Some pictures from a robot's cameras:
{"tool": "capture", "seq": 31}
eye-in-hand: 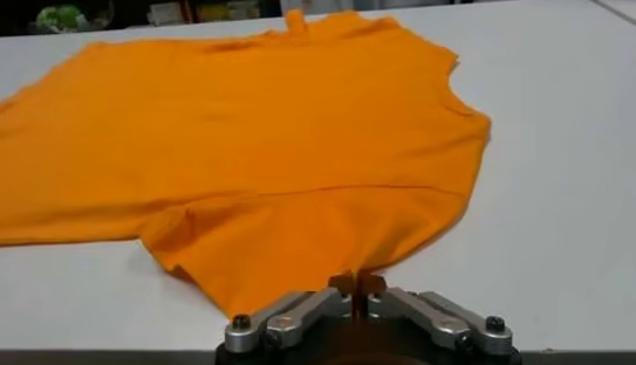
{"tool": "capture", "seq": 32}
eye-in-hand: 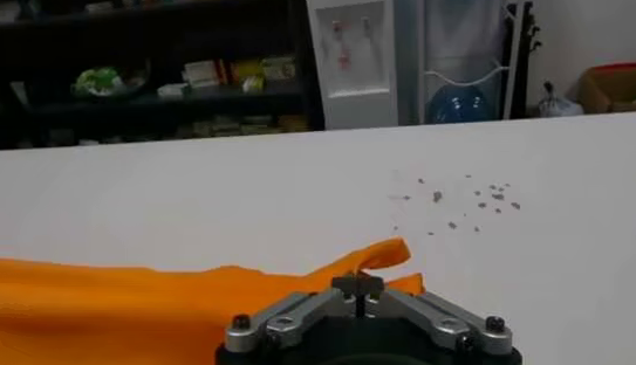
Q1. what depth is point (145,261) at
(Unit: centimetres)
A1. 36.2 cm.

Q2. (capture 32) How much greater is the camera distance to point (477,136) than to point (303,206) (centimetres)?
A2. 5.9 cm.

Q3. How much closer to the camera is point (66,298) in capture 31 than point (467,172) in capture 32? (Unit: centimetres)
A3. 14.9 cm.

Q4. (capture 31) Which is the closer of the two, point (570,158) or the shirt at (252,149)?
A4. Point (570,158).

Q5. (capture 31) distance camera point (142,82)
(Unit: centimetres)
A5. 50.7 cm.

